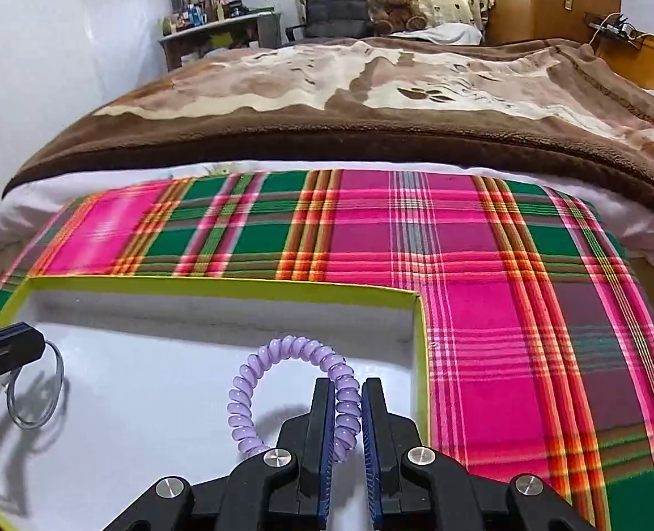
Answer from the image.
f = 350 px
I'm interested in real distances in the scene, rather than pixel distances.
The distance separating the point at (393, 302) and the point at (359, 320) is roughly 19 millimeters.
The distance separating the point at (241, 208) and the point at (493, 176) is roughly 286 millimeters.
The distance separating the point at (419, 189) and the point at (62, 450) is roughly 304 millimeters.
